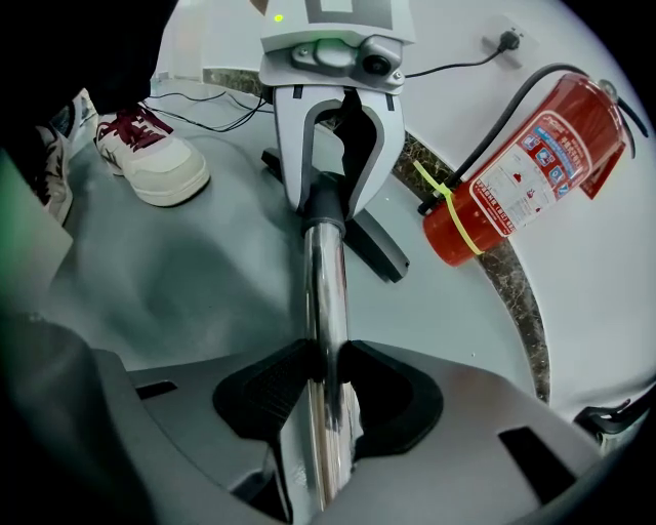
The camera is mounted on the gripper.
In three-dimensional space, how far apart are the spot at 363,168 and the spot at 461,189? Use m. Around 0.231 metres.
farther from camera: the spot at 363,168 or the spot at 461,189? The spot at 461,189.
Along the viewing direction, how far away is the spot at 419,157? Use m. Around 0.279 metres.
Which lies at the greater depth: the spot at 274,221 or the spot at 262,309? The spot at 274,221.
